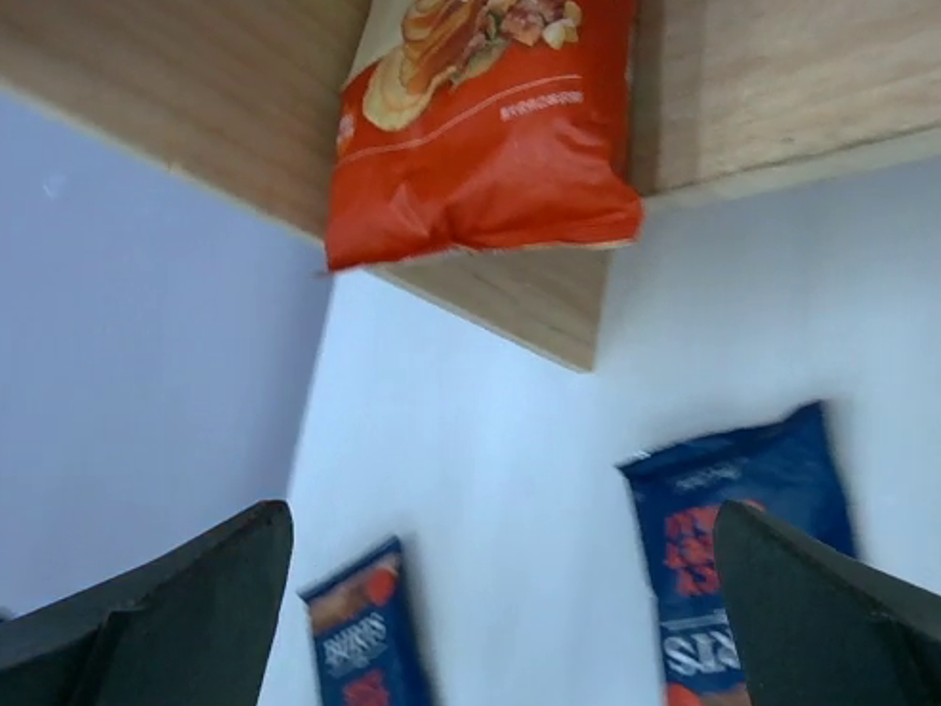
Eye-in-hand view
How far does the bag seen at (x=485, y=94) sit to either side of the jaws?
left 6 millimetres
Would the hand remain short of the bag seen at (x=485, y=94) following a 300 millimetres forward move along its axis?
no
